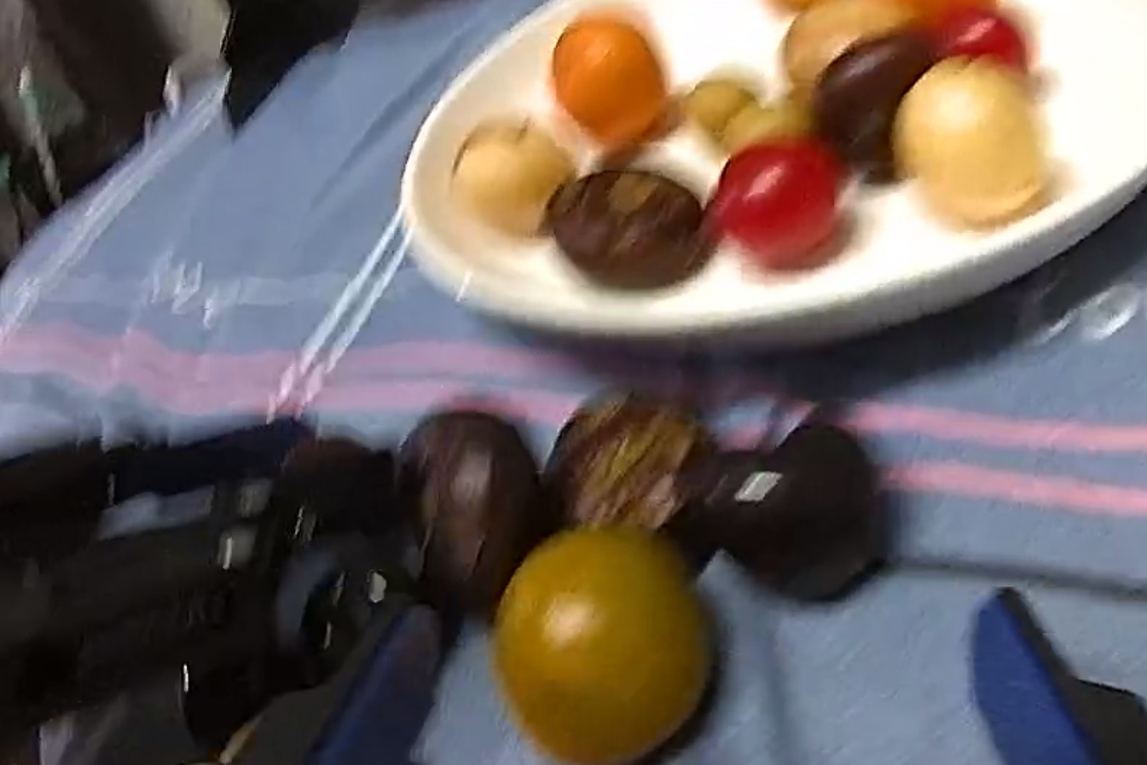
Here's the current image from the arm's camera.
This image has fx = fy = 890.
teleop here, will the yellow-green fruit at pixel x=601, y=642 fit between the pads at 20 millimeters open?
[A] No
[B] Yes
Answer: A
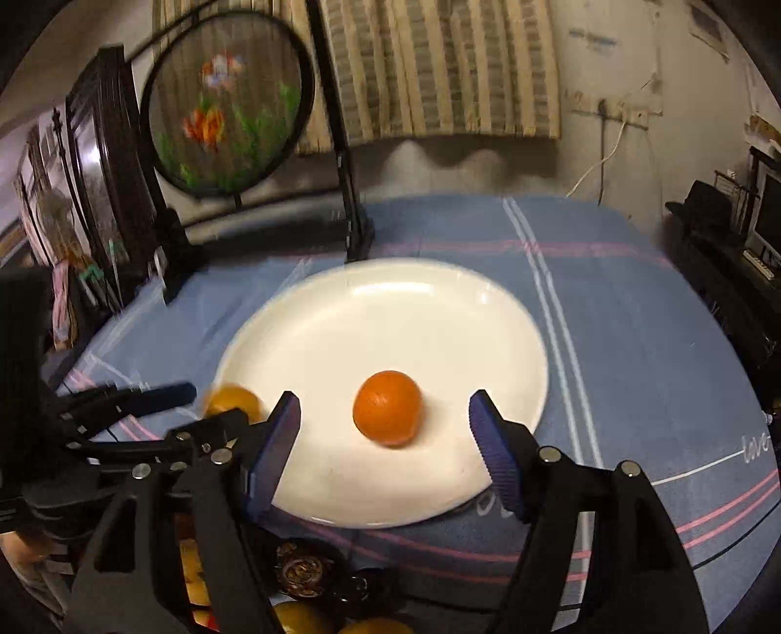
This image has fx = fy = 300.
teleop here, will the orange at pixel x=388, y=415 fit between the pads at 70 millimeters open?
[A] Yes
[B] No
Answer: A
